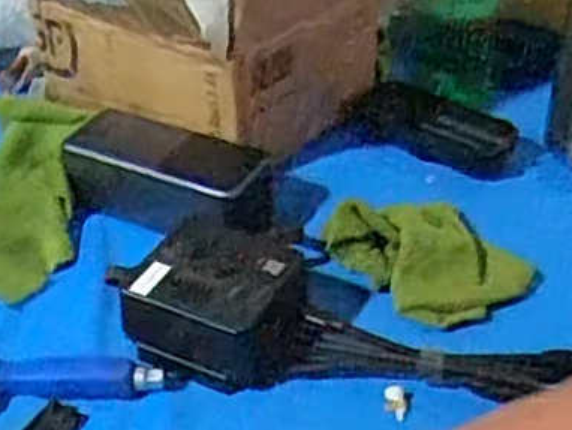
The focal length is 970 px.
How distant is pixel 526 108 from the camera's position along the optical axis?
2.413 feet

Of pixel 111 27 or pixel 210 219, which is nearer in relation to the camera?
pixel 210 219

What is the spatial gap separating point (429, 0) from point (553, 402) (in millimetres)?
398

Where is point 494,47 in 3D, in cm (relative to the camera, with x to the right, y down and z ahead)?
(14.7, -11.8, 69.7)

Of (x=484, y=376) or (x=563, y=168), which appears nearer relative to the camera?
(x=484, y=376)

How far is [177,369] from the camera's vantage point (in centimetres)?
50.0

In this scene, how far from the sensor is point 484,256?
1.851ft

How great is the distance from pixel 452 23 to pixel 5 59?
0.354 m

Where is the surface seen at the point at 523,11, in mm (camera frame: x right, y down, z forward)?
(162, -139, 677)

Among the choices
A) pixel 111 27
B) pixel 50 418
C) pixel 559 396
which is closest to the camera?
pixel 559 396

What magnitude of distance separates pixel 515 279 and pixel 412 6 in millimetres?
209

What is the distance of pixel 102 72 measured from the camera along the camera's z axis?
664 millimetres

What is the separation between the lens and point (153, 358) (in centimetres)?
50.5

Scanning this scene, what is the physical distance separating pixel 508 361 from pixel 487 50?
279 mm

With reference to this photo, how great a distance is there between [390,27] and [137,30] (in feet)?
0.571

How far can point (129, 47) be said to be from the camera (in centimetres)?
62.8

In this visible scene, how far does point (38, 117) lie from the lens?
0.668 metres

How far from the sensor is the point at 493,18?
2.224 feet

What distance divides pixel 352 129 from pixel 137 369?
245mm

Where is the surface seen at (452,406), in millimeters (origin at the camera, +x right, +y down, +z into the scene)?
(84, 97, 492)

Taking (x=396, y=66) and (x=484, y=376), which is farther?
(x=396, y=66)

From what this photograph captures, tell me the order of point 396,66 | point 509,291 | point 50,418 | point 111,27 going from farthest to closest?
point 396,66 > point 111,27 > point 509,291 > point 50,418
